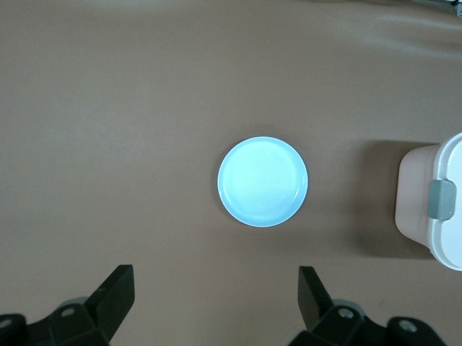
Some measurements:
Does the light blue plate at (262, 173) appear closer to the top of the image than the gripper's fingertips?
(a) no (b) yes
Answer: (b)
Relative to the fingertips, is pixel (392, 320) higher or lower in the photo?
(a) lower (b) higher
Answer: (a)
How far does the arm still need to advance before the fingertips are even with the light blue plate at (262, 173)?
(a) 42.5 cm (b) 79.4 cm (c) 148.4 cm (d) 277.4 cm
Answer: (a)
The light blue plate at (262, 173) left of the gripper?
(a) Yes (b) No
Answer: (b)
